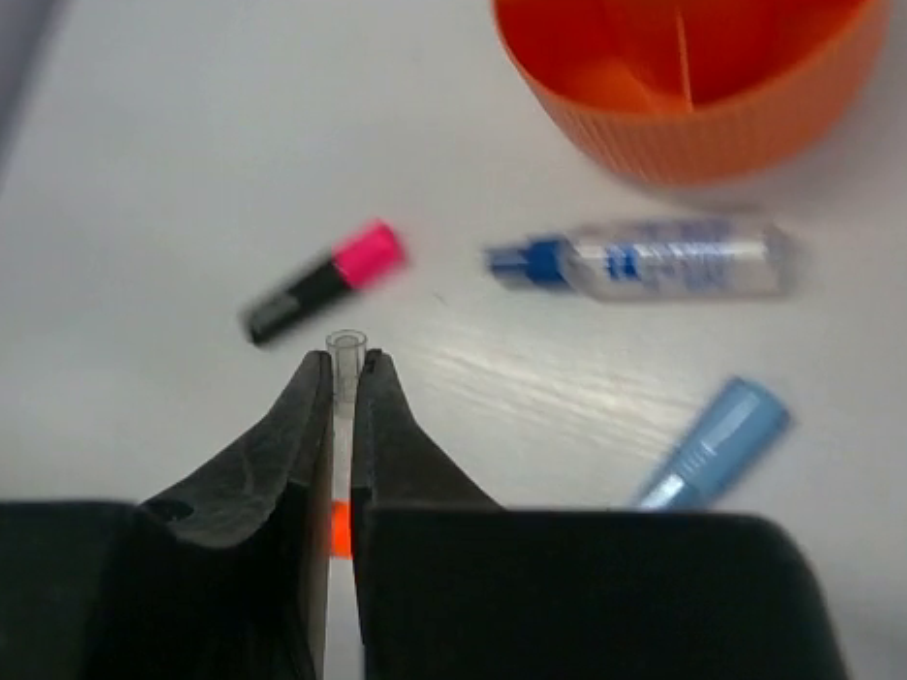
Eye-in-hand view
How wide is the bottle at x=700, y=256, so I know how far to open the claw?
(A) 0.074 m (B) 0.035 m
B
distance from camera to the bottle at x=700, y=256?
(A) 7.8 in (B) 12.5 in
B
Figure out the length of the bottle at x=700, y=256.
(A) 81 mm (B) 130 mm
B
